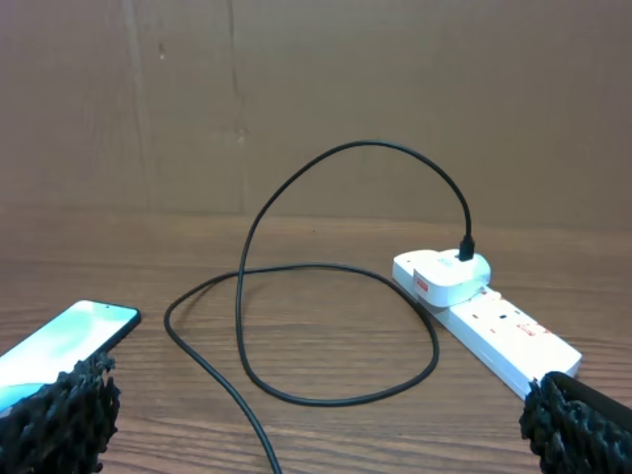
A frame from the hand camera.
Which is further into the scene, the brown wall near (335, 91) or the socket near (491, 323)? -> The brown wall.
Tell me the distance from the viewpoint to point (541, 58). -> 516 mm.
I'm trying to figure out if point (448, 52) or point (464, 332) is closer to the camera. Which? -> Point (464, 332).
Measure the brown wall near (335, 91) to the socket near (491, 323), straight line. -> 357 mm.
How far does point (236, 275) lie from the point of view of this shot? -> 490 mm.
I'd like the distance from the camera to point (36, 90). -> 612 mm.
